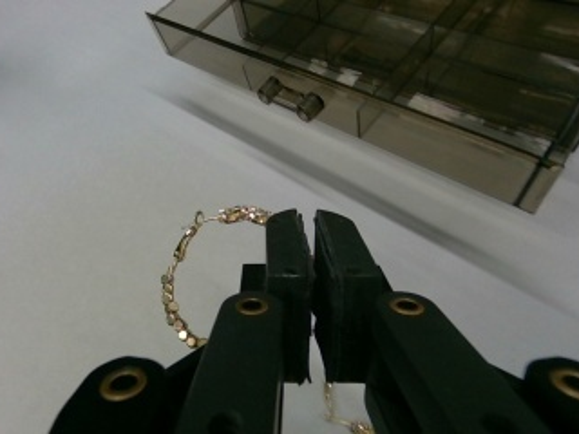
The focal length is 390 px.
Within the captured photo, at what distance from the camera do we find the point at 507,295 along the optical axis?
0.171m

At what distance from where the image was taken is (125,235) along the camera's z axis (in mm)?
217

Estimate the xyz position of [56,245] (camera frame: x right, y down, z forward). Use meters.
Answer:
(-0.135, 0.016, 0.221)

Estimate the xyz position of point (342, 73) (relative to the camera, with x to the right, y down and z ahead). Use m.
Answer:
(0.035, -0.095, 0.261)

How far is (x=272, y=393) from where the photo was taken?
2.01 inches

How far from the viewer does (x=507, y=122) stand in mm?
215

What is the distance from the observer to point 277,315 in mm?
67

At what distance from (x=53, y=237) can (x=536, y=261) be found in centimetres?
25.3

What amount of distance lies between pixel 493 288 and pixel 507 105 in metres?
0.103

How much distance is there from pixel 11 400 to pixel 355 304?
184 millimetres

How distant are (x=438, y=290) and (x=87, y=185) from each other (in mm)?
213

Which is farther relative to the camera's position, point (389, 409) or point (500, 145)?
point (500, 145)

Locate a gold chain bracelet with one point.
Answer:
(172, 292)

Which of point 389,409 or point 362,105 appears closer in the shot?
point 389,409

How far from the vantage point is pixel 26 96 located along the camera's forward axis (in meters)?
0.314

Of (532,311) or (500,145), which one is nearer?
(500,145)

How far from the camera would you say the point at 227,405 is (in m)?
0.049

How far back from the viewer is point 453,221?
195mm
